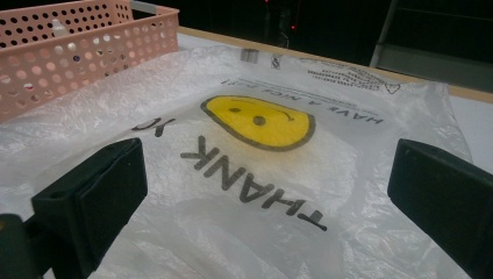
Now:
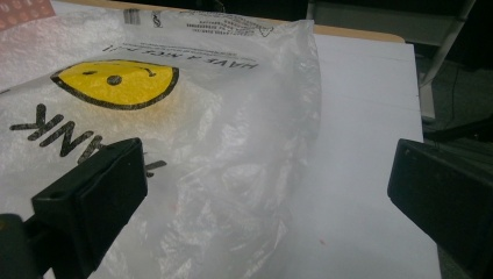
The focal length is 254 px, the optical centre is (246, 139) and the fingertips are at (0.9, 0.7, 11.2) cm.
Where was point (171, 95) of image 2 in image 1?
[311, 143]
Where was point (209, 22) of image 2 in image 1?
[333, 72]
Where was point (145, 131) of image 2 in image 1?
[292, 176]
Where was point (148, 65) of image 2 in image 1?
[282, 108]
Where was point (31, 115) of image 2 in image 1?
[195, 145]
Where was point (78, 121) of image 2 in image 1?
[231, 156]
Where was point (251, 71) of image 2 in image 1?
[379, 126]
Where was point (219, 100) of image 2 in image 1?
[359, 154]
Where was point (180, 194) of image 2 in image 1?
[342, 250]
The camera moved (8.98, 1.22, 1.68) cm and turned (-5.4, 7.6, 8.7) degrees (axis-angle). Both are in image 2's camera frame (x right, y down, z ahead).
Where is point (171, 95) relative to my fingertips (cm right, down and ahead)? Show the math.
Match in image 1: (311, 143)
Lens distortion: small
With the camera's turn undone = (311, 143) rotated by (5.4, -7.6, -8.7) degrees = (274, 112)
Shift in x = 274 - 171 = 103 px
Pixels from centre = 274 - 246 = 28 px
Depth = (focal length * move right - pixels from centre * move ahead) / shift = (254 * 8.98 - 28 * 1.68) / 103 = (2280.92 - 47.04) / 103 = 2233.88 / 103 = 21.7 cm
Right of the camera = (x - centre x) * depth / focal length = (171 - 246) * 21.7 / 254 = -6.4 cm
Down from the camera = (y - centre y) * depth / focal length = (95 - 139) * 21.7 / 254 = -3.8 cm
From the fingertips = (right, down, depth) - fingertips = (-6.4, -3.8, 21.7) - (0.9, 0.7, 11.2) = (-7.3, -4.5, 10.5) cm
Would the fingertips close on that exact spot? no
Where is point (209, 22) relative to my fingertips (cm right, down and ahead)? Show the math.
Match in image 1: (333, 72)
Lens distortion: small
With the camera's turn undone = (333, 72) rotated by (5.4, -7.6, -8.7) degrees = (286, 38)
Shift in x = 286 - 209 = 77 px
Pixels from centre = 286 - 246 = 40 px
Depth = (focal length * move right - pixels from centre * move ahead) / shift = (254 * 8.98 - 40 * 1.68) / 77 = (2280.92 - 67.2) / 77 = 2213.72 / 77 = 28.7 cm
Right of the camera = (x - centre x) * depth / focal length = (209 - 246) * 28.7 / 254 = -4.2 cm
Down from the camera = (y - centre y) * depth / focal length = (22 - 139) * 28.7 / 254 = -13.2 cm
From the fingertips = (right, down, depth) - fingertips = (-4.2, -13.2, 28.7) - (0.9, 0.7, 11.2) = (-5.1, -13.9, 17.5) cm
Would the fingertips close on that exact spot? no
